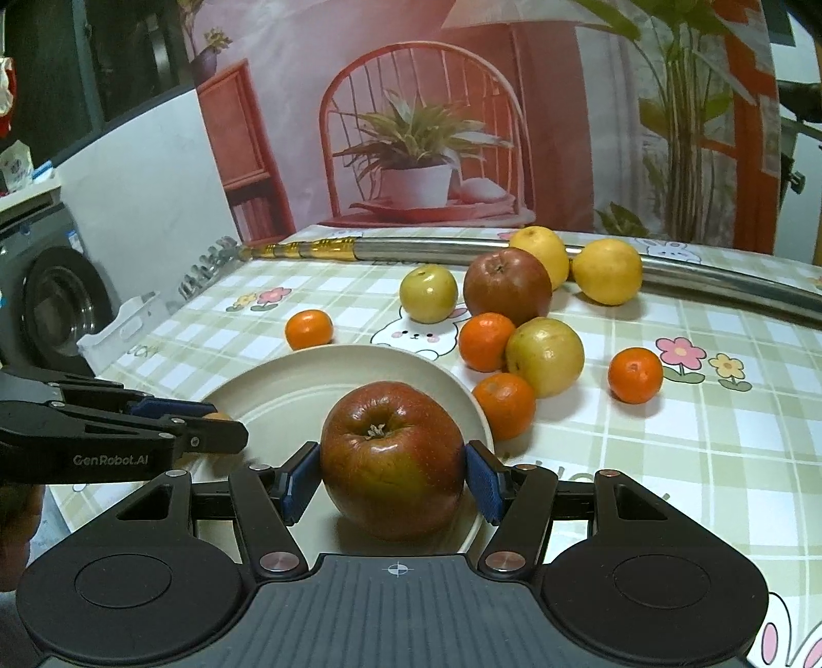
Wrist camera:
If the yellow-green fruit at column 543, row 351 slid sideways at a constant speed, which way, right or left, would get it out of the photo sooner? right
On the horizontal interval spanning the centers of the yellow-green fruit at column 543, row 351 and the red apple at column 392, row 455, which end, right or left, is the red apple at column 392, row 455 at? left
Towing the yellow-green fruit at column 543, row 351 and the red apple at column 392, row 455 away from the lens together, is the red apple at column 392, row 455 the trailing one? yes
